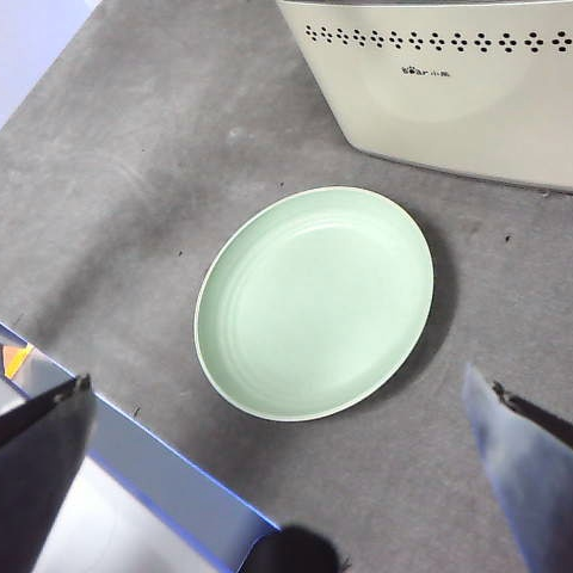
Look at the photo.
Left or right of the claw is the plate at (314,303)? Answer: Right, I think.
Left or right of the claw is the toaster at (531,92)? Answer: Right, I think.
Along the approach direction, how far is the plate at (314,303) past the fingertips (millimeters)? Answer: Around 276 mm forward.
